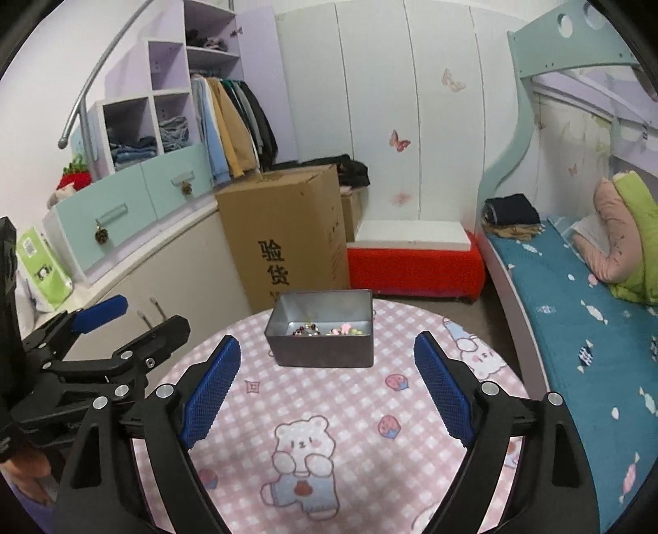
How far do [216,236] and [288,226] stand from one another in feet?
1.124

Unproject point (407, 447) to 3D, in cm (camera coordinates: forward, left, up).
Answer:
(22.9, -9.4, -19.9)

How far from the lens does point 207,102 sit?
0.889 metres

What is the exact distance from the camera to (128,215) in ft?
2.244

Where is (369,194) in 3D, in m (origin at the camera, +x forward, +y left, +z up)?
(1.536, -0.284, 0.498)

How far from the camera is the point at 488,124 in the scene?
105.4cm

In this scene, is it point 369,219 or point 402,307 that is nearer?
point 402,307

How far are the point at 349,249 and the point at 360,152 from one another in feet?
1.995

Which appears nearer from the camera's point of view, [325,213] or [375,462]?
[375,462]

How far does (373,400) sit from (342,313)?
157mm

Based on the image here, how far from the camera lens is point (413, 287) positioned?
1387 mm

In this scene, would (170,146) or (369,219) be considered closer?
(170,146)

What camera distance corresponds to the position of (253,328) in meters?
0.441

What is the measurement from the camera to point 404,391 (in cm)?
29.6

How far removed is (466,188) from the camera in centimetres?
132.3

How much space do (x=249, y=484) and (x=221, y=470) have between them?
0.041 metres

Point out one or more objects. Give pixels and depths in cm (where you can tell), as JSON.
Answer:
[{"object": "round desk", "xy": [354, 415], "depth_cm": 27.9}, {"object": "tall brown cardboard box", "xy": [288, 230], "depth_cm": 96.1}, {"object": "rectangular grey metal tin", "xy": [323, 329]}]

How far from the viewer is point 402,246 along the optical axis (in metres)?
1.324
